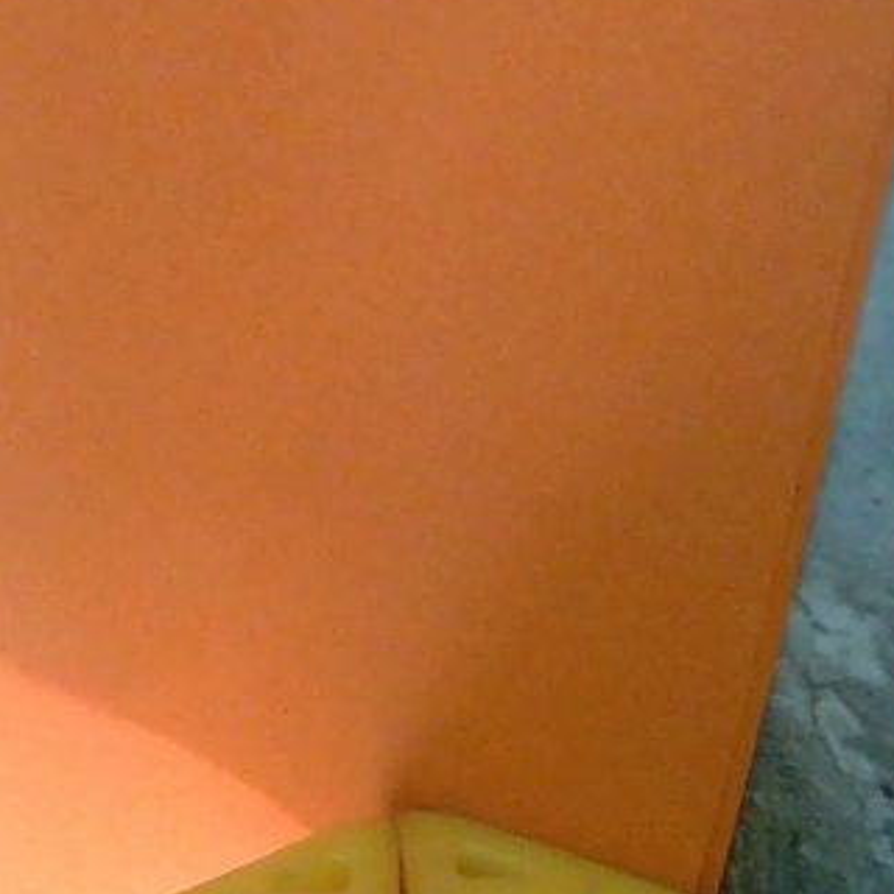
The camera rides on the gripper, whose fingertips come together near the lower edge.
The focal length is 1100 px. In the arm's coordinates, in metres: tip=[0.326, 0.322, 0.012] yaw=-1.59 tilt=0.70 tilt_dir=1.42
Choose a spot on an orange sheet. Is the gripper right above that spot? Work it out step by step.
Orange sheet: at (266, 238)
Going straight down, the gripper lands at: (415, 864)
Gap right in the image ≈ -0.010 m
Gap up in the image ≈ 0.053 m
Image right, in the arm's axes = (cos(yaw), sin(yaw)) = (cos(-1.59), sin(-1.59)) = (-0.019, -1.000)
Image up, in the arm's axes = (-sin(yaw), cos(yaw)) = (1.000, -0.019)
Move = gap right · image right + gap up · image up = -0.010 · (-0.019, -1.000) + 0.053 · (1.000, -0.019) = (0.053, 0.009) m
Goal = tip + move = (0.326, 0.322) + (0.053, 0.009) = (0.379, 0.331) m
Distance to move = √(0.053² + 0.009²) = 0.054 m
Lined up (within 0.02 m)? 0.054 ≥ 0.02, so no
